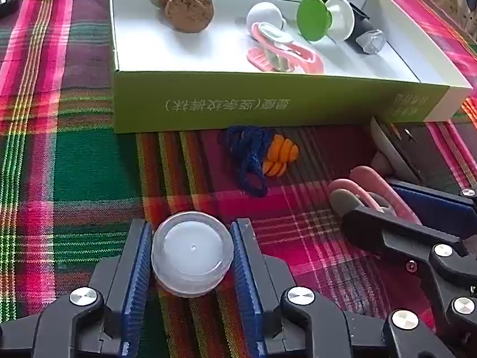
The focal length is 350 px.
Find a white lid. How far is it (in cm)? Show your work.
Position in the image: (191, 245)
Edge pixels: (192, 211), (192, 297)
Apparent span = 297 - 211 = 86 px
Actual span: about 2.9 cm
Distance from the camera = focal length * actual span / apparent span = 350 * 2.9 / 86 = 11.8 cm
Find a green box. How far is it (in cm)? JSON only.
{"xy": [176, 80], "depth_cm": 13.7}
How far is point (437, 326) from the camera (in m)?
0.077
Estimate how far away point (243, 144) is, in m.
0.150
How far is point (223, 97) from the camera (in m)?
0.150
